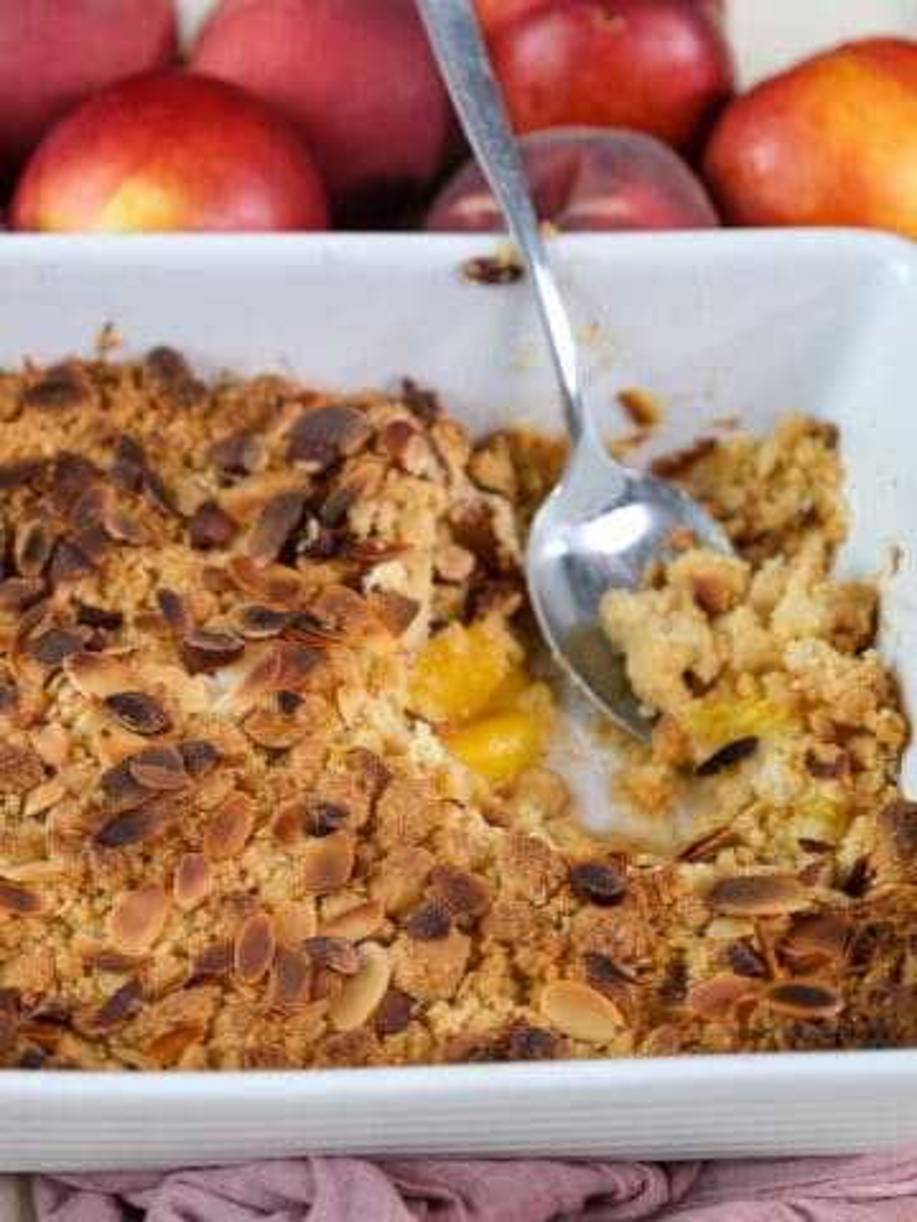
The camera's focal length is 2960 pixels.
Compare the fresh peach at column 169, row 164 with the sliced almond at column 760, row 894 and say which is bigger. The fresh peach.
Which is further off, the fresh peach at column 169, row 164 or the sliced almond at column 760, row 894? The fresh peach.
